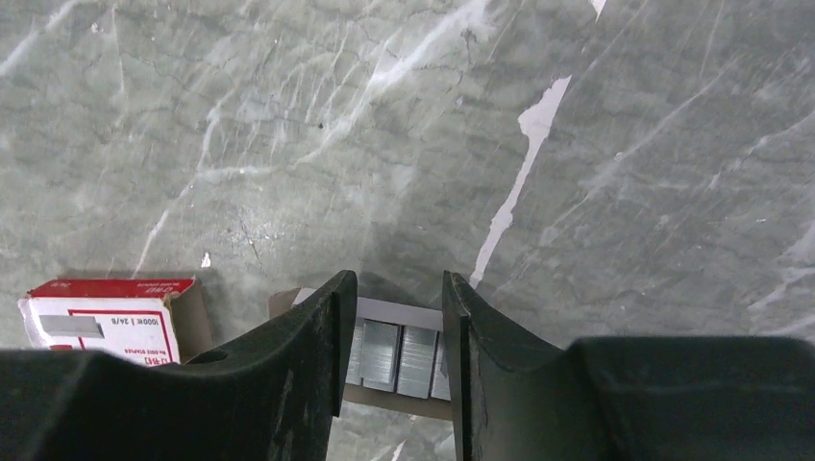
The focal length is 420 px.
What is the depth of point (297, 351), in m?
0.082
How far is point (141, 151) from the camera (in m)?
0.156
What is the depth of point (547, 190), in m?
0.139
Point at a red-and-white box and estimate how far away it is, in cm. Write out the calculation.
Position in the image: (136, 319)
Edges: (25, 323), (208, 321)
Size in pixels = sqrt((208 - 25)^2 + (323 - 321)^2) = 183 px
Real size: about 7.1 cm
Distance = focal length * real size / size in pixels = 420 * 7.1 / 183 = 16.3 cm
